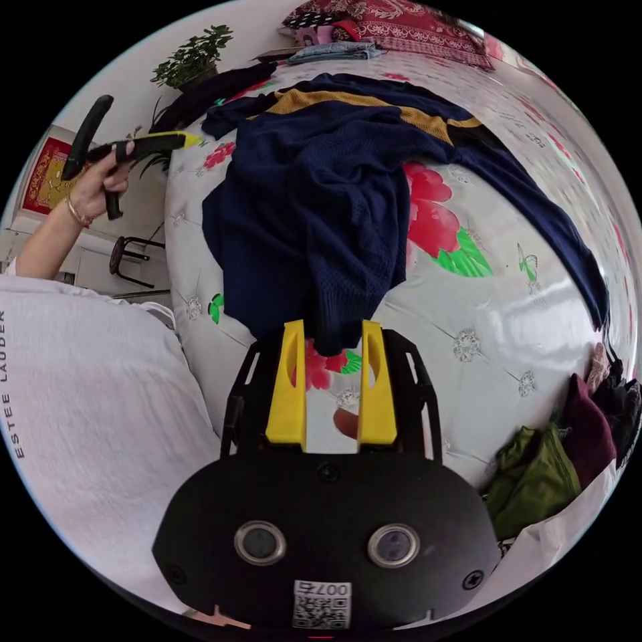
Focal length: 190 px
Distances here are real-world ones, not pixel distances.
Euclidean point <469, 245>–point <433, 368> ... 0.172 metres
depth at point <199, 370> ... 0.264 metres
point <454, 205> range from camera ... 0.195 metres
